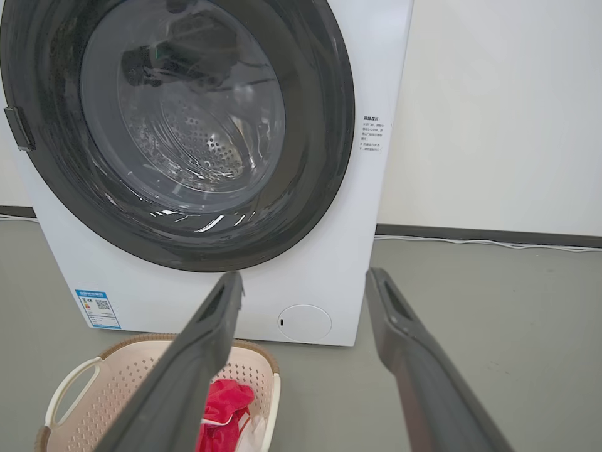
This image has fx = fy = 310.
Pixel <433, 97> sits 92.1 cm from the camera.
Between pixel <179, 268> and pixel <583, 252>, the nearer to the camera turns out to be pixel <179, 268>.
With pixel <461, 290> set to zero depth, pixel <424, 212> sits at 26.7 cm.
From the viewpoint of this photo, pixel <424, 166> is 102.3 cm away.
Straight-line distance, pixel <109, 34> to pixel <433, 97>: 81.5 cm.
Measured from the camera, pixel <109, 34> is 43.9 cm away.
